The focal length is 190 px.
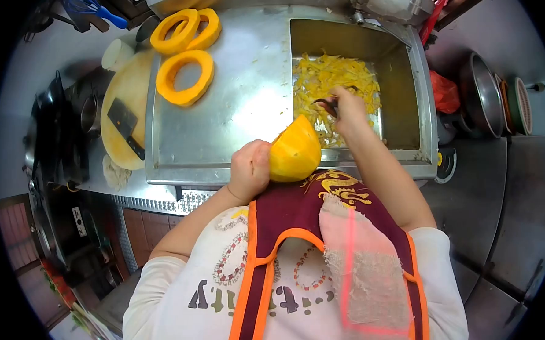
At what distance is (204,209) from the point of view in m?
0.30

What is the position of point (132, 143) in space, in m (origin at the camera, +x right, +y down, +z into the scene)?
(-0.431, -0.075, 0.459)

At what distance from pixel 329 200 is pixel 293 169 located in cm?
11.5

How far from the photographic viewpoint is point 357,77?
1.873 feet

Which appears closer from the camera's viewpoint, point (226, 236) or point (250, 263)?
point (250, 263)

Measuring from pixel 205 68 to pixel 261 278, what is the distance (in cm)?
43.2

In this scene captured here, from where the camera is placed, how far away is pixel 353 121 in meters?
0.29

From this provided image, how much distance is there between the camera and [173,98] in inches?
14.67

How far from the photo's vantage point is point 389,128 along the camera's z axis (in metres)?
0.56

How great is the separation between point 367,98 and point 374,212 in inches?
22.03

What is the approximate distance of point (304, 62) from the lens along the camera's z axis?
0.59 meters

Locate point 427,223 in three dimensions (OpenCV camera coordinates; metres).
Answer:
(0.236, 0.087, 0.208)

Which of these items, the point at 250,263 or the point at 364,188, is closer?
the point at 250,263

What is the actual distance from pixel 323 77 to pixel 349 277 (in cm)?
62.9

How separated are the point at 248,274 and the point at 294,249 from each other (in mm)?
55

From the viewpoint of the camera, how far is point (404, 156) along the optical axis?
1.307 feet

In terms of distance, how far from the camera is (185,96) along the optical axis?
1.228 ft

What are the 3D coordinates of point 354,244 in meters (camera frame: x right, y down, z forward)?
(0.072, 0.067, 0.147)

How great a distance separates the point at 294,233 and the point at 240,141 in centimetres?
29.5

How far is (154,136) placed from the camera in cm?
42.0
